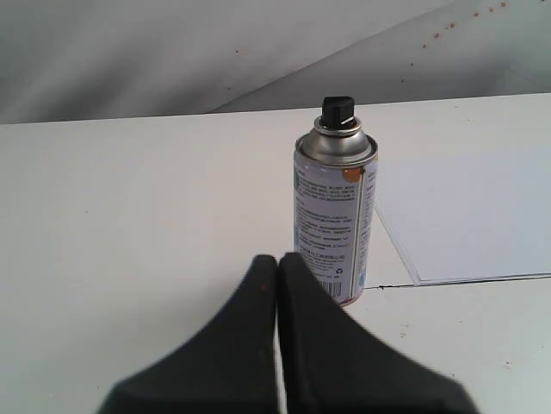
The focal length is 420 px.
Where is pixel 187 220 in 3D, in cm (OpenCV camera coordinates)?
(-9.2, 3.4, 45.1)

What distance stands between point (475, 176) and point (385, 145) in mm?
122

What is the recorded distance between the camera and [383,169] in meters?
0.526

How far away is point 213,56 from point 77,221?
376mm

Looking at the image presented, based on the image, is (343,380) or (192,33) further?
(192,33)

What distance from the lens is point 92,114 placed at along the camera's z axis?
0.753 meters

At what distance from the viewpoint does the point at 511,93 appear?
0.794 meters

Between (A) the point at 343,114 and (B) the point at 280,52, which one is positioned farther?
(B) the point at 280,52

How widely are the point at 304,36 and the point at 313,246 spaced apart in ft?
1.612

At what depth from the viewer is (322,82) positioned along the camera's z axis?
2.467 ft

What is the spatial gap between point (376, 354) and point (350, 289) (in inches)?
10.75

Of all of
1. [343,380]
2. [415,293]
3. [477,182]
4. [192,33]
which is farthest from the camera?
[192,33]

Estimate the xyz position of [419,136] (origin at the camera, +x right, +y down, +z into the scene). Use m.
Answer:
(0.205, -0.072, 0.599)

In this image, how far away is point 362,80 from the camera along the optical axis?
75.6 centimetres

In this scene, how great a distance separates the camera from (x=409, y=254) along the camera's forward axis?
0.397 m

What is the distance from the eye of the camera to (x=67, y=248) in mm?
421

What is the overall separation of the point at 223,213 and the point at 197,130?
0.725 feet

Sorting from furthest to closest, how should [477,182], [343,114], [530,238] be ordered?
[477,182] > [530,238] > [343,114]

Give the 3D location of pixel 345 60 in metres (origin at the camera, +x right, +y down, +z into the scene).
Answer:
(0.124, -0.219, 0.734)

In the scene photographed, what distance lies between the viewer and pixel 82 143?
0.613m

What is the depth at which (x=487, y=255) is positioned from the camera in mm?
394

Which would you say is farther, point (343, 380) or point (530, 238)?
point (530, 238)

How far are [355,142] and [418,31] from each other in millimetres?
532
